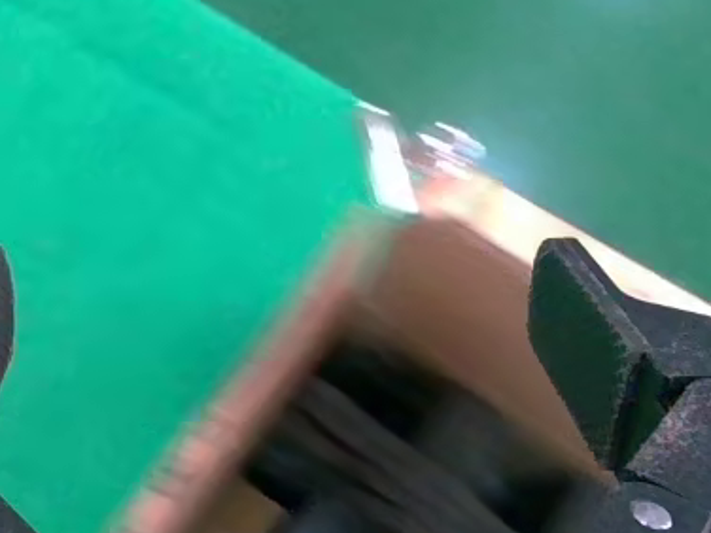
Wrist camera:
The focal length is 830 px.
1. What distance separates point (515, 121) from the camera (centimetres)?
59.1
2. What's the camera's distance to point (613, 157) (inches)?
23.5
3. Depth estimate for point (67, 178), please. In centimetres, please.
51.0
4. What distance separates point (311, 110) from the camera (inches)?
21.5
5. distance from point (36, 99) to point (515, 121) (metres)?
0.328
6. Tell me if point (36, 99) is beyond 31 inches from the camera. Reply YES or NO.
NO
